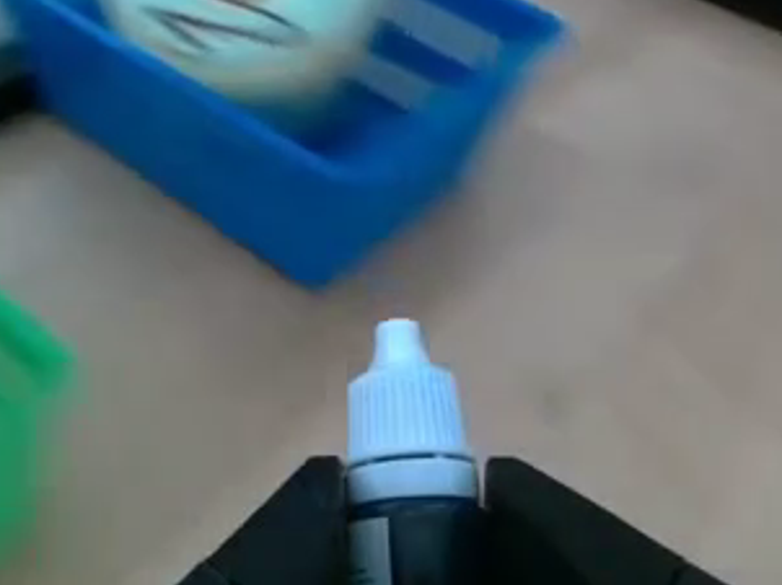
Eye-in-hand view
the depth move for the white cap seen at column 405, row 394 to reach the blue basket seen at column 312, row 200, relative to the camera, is farther
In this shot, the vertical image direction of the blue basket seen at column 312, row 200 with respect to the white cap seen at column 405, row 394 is up.
